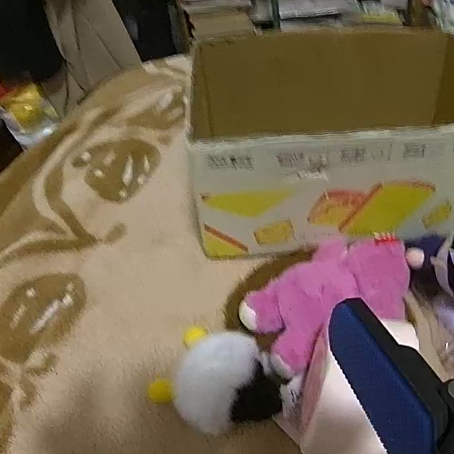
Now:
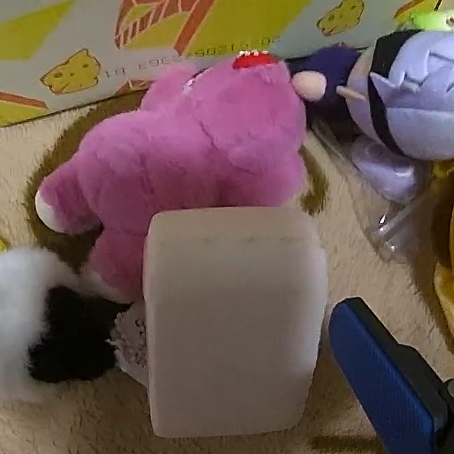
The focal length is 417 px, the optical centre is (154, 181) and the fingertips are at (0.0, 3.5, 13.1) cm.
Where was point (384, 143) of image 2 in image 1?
out of view
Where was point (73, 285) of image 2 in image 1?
[262, 361]
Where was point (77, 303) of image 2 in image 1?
[262, 373]
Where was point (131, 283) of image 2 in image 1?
[297, 363]
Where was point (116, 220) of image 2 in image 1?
[298, 325]
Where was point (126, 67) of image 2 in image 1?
[306, 235]
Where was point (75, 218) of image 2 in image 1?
[267, 321]
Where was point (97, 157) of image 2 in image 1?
[295, 285]
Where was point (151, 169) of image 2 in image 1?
[325, 296]
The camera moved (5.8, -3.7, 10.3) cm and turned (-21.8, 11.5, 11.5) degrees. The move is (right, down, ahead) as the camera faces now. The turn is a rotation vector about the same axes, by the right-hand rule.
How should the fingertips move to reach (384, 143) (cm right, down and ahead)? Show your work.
Same point in image 1: out of view, so can't triangulate
Depth by eye ≈ 13.6 cm
Right of the camera ≈ 8.5 cm
Down from the camera ≈ -1.4 cm
From the fingertips = (right, down, depth) − fingertips = (8.5, -1.4, 13.6) − (0.0, 3.5, 13.1) = (8.5, -4.9, 0.5) cm
Between the fingers? no
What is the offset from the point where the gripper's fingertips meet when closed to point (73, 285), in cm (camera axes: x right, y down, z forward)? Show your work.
Same point in image 1: (262, 361)
Lens distortion: too large to triangulate
Depth by eye ≈ 15.2 cm
Right of the camera = (x − centre x) × depth / focal length = (73 − 154) × 15.2 / 417 = -3.0 cm
Down from the camera = (y − centre y) × depth / focal length = (285 − 181) × 15.2 / 417 = 3.8 cm
From the fingertips = (right, down, depth) − fingertips = (-3.0, 3.8, 15.2) − (0.0, 3.5, 13.1) = (-3.0, 0.3, 2.1) cm
Between the fingers? no
